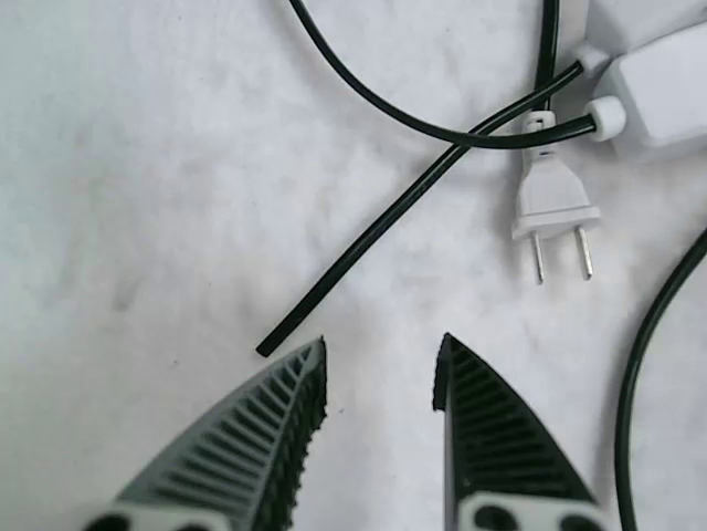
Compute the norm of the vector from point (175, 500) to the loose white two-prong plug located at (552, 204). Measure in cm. 10.7 cm.
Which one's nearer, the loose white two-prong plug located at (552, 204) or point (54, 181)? The loose white two-prong plug located at (552, 204).
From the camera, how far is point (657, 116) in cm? 11.8 cm.
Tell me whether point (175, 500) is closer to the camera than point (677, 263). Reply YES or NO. YES.
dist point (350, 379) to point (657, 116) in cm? 10.1 cm.
